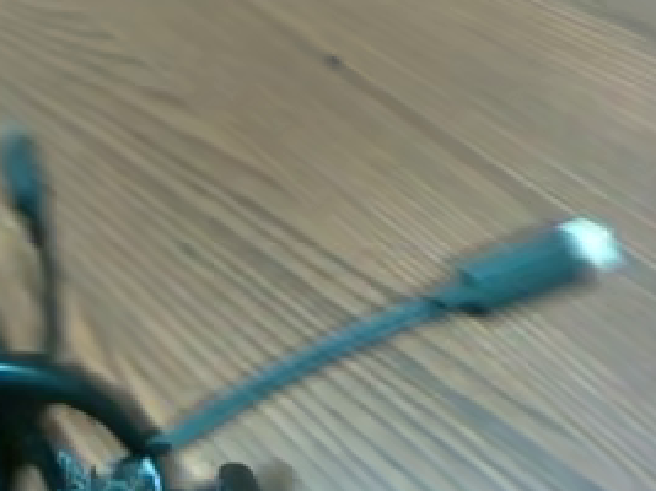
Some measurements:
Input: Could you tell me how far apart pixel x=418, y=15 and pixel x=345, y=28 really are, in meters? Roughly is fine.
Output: 0.05 meters
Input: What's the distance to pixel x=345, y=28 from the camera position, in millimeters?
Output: 499 millimeters
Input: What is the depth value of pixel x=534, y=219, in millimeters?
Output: 408 millimeters
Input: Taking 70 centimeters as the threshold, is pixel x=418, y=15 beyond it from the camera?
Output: no
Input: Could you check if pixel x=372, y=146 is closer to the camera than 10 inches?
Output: no
